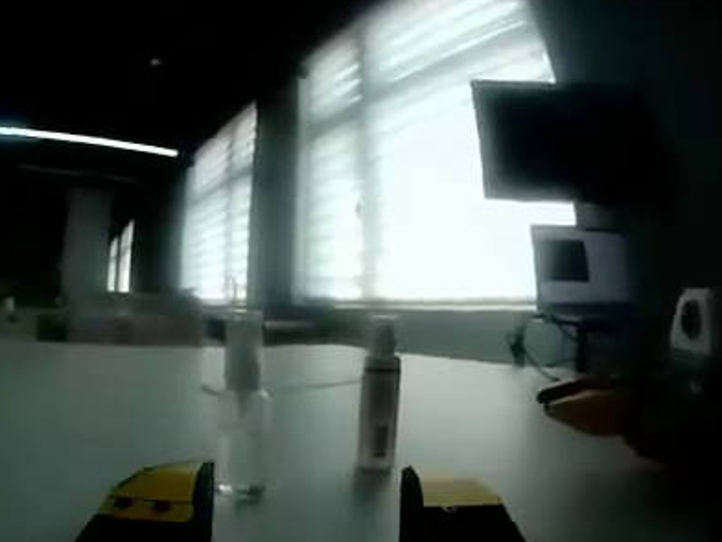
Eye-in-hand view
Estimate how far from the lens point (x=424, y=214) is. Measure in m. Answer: Approx. 1.83 m.
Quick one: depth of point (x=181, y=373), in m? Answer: Approx. 0.64 m.
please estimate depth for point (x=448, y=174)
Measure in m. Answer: Approx. 1.74 m.
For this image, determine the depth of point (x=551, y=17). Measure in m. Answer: Approx. 1.28 m.
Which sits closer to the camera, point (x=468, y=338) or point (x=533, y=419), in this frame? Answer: Point (x=533, y=419).
